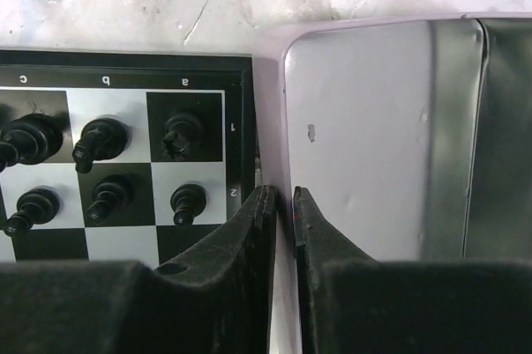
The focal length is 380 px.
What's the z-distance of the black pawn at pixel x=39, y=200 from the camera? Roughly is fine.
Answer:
16 centimetres.
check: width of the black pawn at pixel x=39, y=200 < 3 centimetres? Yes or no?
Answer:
Yes.
